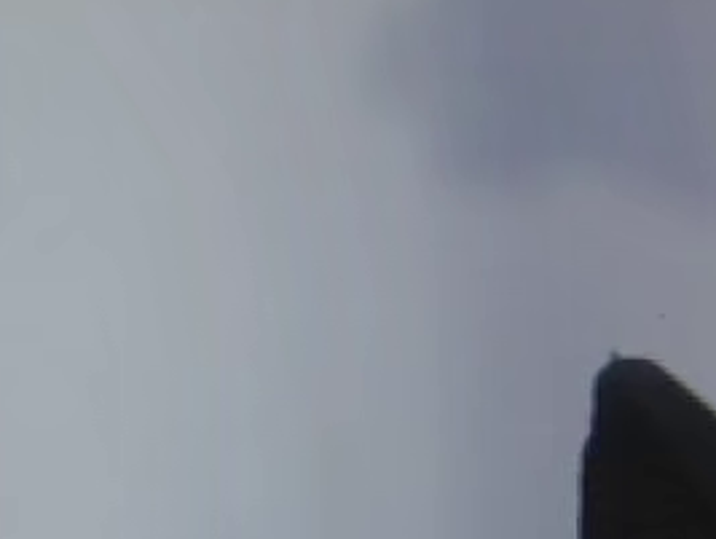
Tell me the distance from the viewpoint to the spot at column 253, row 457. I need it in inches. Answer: 12.4 inches
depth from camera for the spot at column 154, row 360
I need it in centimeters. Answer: 31.5 centimeters
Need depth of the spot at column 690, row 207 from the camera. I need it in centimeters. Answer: 32.6 centimeters
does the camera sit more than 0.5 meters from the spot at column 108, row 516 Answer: no
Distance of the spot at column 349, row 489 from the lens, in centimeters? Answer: 31.8 centimeters
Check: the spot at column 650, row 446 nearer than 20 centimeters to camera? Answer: yes
